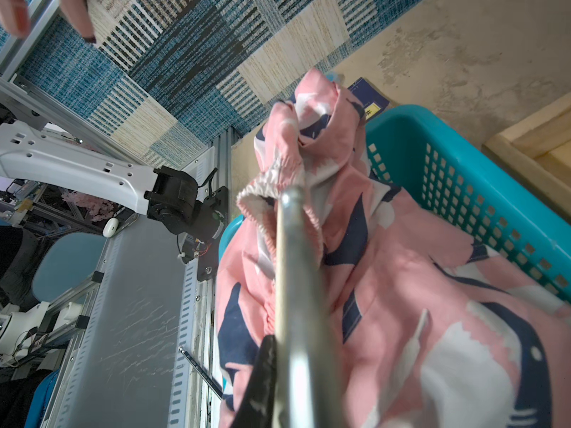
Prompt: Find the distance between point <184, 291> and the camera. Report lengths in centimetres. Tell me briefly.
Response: Its depth is about 47.5 cm.

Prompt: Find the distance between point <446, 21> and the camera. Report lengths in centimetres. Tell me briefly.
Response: Its depth is about 40.8 cm.

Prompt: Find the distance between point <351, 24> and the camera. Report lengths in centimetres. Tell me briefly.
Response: Its depth is about 55.1 cm.

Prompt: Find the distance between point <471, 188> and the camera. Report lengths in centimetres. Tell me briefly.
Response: Its depth is about 19.0 cm.

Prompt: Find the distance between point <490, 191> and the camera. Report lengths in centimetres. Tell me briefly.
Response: Its depth is about 17.1 cm.

